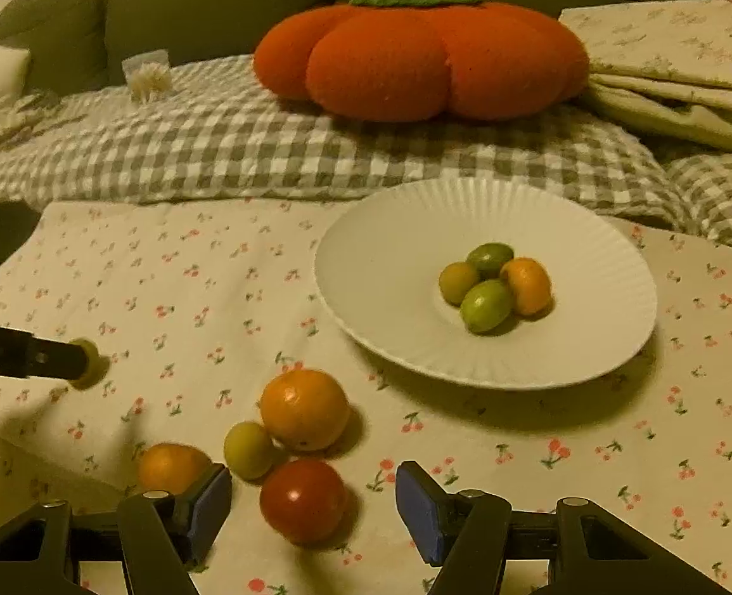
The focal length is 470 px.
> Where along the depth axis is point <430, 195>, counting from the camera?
347 millimetres
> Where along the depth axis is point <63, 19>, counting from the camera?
878 millimetres
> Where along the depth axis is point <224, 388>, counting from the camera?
252 millimetres
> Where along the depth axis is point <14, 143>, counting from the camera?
683 millimetres
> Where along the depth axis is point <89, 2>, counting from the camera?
870 millimetres
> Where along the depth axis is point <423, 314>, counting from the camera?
282 millimetres
